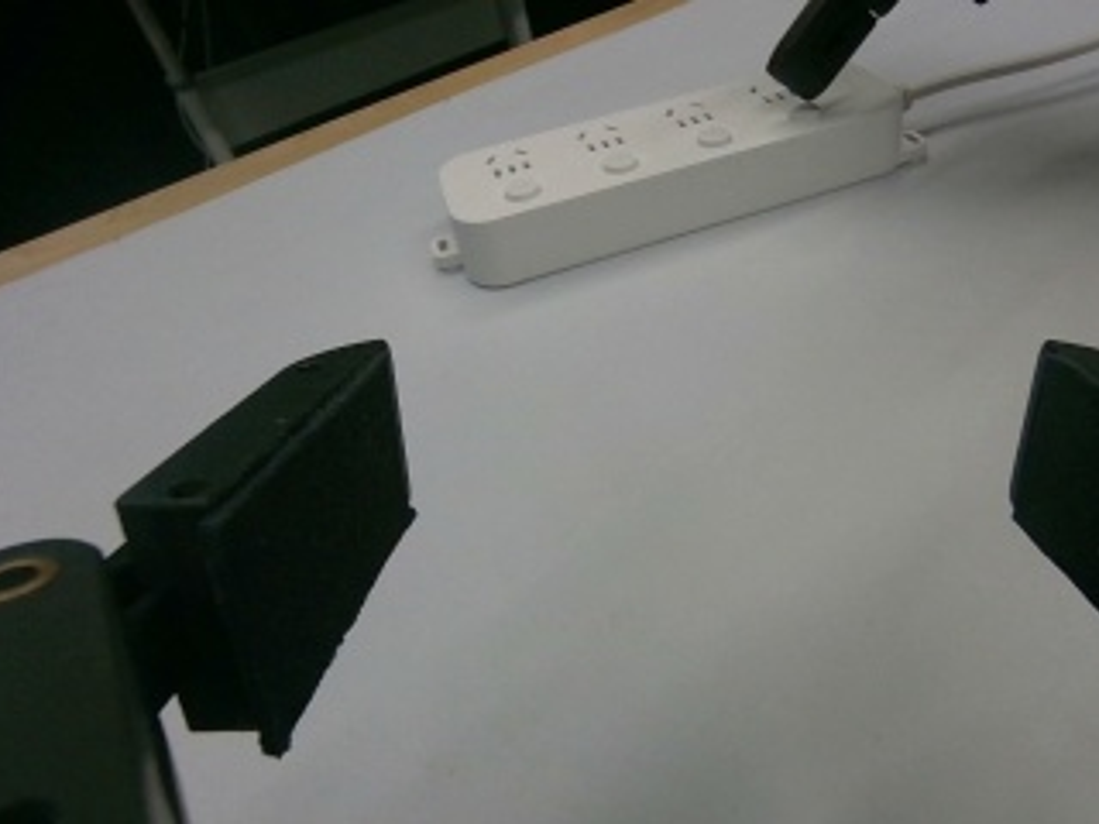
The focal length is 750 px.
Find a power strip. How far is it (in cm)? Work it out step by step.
Location: (564, 197)
Edge pixels: (454, 228), (902, 109)
Apparent span = sqrt((902 - 454)^2 + (228 - 109)^2) = 464 px
True span: about 19.7 cm
Depth = focal length * true span / apparent span = 750 * 19.7 / 464 = 31.8 cm
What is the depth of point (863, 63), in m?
0.439
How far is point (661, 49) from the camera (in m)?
0.493
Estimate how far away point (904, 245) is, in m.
0.300
